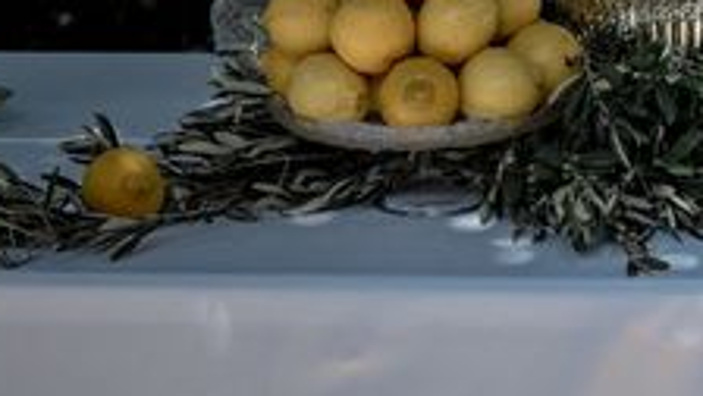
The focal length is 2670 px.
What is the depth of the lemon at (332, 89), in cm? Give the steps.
Edges: (284, 90), (369, 90)
True span ≈ 8.7 cm
Span in the image = 369 - 284 = 85 px
Depth = focal length × true span / span in the image = 2670 × 8.7 / 85 = 273.3 cm
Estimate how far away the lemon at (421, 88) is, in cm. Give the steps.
Edges: (375, 92), (459, 92)
True span ≈ 8.5 cm
Span in the image = 459 - 375 = 84 px
Depth = focal length × true span / span in the image = 2670 × 8.5 / 84 = 270.2 cm
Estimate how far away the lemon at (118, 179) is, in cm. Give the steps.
Edges: (80, 186), (167, 186)
True span ≈ 8.7 cm
Span in the image = 167 - 80 = 87 px
Depth = focal length × true span / span in the image = 2670 × 8.7 / 87 = 267.0 cm
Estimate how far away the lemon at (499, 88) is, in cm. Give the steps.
Edges: (458, 85), (538, 85)
True span ≈ 8.2 cm
Span in the image = 538 - 458 = 80 px
Depth = focal length × true span / span in the image = 2670 × 8.2 / 80 = 273.7 cm
